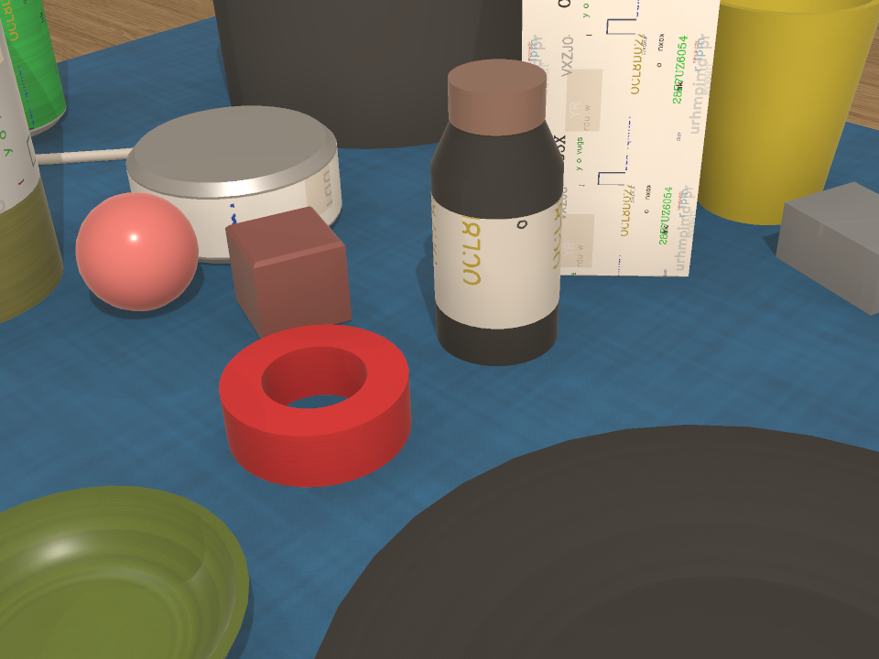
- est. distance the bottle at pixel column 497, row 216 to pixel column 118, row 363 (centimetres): 14.1
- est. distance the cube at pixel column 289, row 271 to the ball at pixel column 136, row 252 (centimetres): 5.4
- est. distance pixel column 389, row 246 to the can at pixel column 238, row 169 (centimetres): 6.6
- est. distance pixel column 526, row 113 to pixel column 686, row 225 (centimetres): 10.0
